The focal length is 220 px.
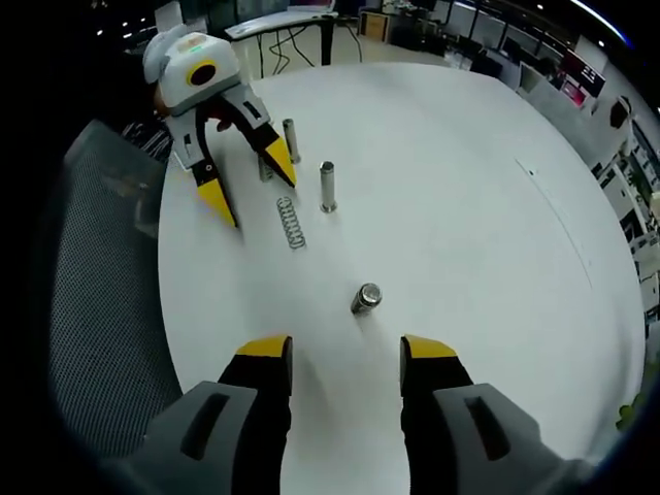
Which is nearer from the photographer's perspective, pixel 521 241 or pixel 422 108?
pixel 521 241

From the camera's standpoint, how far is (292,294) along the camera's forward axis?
18.2 cm

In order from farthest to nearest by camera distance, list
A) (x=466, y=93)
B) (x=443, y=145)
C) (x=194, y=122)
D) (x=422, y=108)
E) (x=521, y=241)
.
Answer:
(x=466, y=93), (x=422, y=108), (x=443, y=145), (x=521, y=241), (x=194, y=122)

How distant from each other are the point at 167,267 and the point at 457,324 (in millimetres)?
302

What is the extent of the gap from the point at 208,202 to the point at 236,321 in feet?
0.352

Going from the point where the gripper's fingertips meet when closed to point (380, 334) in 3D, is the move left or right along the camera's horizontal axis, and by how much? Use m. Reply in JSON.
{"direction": "right", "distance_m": 0.031}

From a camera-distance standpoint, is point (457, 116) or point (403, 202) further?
point (457, 116)

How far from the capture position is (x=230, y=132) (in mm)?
288

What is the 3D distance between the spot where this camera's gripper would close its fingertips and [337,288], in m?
0.064

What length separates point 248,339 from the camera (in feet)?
0.532

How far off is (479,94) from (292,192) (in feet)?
2.028

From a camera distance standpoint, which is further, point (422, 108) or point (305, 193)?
point (422, 108)

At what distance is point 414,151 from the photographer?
26.7 centimetres

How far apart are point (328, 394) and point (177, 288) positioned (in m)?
0.177

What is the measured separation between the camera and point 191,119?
145mm

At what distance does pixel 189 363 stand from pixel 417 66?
81.7cm

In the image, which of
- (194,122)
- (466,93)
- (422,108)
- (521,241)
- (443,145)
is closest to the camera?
(194,122)

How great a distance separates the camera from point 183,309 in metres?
0.169

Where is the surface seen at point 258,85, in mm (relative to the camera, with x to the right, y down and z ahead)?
(-180, -360, 376)

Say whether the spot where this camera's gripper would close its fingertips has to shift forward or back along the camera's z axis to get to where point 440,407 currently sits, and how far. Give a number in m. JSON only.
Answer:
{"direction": "back", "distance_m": 0.079}

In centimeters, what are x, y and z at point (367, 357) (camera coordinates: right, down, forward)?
(2.4, 9.1, 15.8)

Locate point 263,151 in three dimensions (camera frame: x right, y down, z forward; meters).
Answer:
(-0.069, -0.086, 0.182)

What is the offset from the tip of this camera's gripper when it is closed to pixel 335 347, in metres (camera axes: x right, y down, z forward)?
(-0.006, 0.021, 0.037)

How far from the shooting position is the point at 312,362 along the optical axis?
0.513 ft

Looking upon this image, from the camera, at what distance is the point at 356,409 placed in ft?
0.452

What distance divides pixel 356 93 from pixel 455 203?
28.4 centimetres

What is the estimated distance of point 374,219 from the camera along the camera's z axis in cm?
21.6
